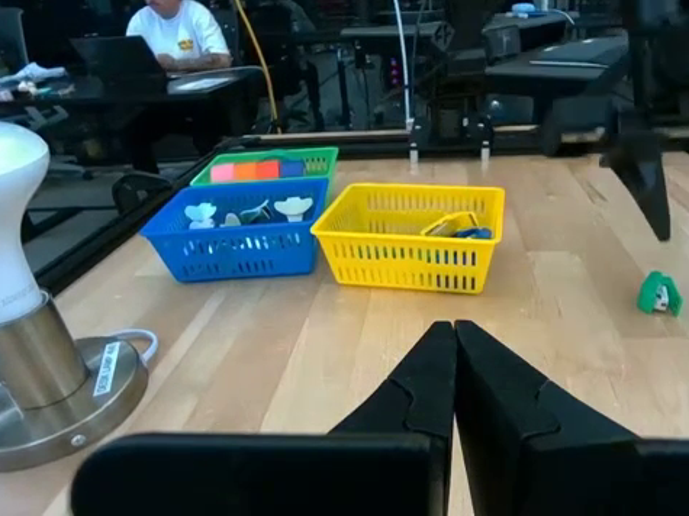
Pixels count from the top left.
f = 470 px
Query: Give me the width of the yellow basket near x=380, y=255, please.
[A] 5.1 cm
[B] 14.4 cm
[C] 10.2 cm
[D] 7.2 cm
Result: B
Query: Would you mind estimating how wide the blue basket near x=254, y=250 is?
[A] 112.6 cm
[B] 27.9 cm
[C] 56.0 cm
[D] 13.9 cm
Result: D
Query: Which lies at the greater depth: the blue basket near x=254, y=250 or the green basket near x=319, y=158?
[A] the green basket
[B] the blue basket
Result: A
